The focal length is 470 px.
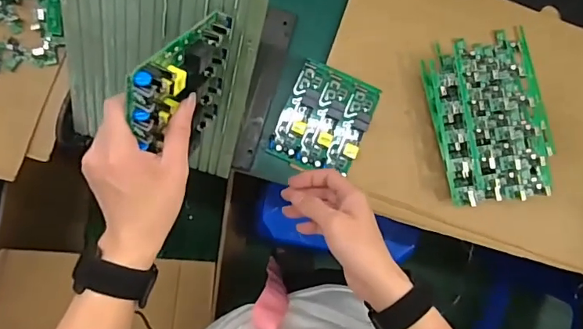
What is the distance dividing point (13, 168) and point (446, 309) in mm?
1086

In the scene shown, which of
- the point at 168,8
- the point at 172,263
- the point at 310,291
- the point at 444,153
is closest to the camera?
the point at 168,8

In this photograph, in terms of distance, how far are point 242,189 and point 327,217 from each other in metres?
0.747

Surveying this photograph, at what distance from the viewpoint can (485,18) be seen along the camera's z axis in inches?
22.50

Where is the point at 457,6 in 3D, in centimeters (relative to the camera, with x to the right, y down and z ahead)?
(21.1, -20.0, 56.9)

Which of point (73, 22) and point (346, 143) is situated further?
point (346, 143)

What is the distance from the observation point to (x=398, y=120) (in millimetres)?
566

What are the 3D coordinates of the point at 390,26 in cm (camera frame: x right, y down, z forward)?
(12.4, -17.3, 56.8)

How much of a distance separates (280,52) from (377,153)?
0.170 meters

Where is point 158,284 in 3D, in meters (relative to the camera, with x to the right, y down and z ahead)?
(-0.244, 0.220, 0.929)

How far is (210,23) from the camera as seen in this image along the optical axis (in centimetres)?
39.2

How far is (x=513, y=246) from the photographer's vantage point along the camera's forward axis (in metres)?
0.568

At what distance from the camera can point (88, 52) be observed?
0.465 metres

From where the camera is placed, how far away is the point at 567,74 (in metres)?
0.563

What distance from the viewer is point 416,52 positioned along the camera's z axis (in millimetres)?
568

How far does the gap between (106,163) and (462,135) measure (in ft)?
1.249

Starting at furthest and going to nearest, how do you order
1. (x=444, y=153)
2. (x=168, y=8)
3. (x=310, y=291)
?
(x=310, y=291) → (x=444, y=153) → (x=168, y=8)

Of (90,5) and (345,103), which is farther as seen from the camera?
(345,103)

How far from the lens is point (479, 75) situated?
20.65 inches

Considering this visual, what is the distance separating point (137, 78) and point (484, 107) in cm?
37.6

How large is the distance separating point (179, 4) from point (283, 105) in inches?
7.66

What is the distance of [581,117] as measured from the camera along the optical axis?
57.5 centimetres

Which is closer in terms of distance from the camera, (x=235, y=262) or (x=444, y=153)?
(x=444, y=153)
